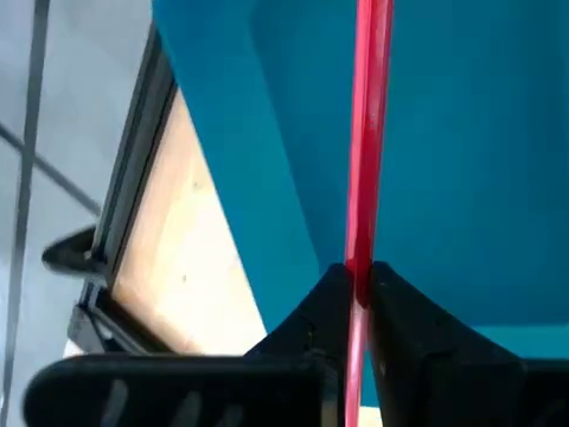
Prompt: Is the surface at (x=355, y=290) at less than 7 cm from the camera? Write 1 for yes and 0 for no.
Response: 0

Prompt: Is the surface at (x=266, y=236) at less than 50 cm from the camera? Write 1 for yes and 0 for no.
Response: 1

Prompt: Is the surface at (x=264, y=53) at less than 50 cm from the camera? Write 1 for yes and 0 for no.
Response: 1

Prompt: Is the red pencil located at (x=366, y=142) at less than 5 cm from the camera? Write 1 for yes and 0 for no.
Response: 0

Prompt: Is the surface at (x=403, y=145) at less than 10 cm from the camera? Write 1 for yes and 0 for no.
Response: 0

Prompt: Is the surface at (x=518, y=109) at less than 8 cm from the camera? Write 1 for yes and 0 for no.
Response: 0

